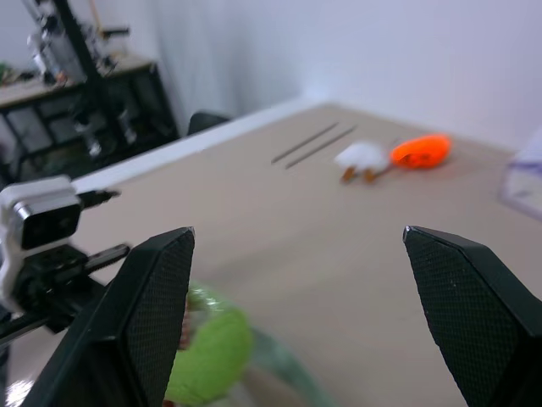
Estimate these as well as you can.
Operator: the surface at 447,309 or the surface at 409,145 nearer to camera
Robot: surface at 447,309
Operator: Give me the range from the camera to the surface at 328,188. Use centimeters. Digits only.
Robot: 53.6
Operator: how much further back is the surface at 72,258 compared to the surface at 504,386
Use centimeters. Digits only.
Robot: 19.1
